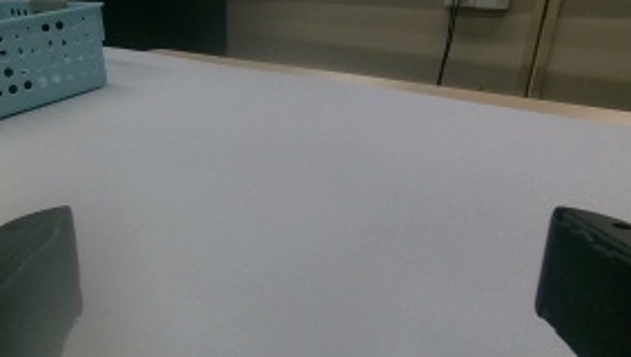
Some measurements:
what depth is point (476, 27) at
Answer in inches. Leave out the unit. 56.9
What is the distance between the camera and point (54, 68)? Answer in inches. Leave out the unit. 17.2
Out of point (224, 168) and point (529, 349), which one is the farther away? point (224, 168)
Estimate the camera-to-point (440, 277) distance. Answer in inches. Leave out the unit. 9.0
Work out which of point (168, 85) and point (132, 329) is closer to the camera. point (132, 329)
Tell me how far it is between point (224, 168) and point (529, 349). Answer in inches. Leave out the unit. 8.3
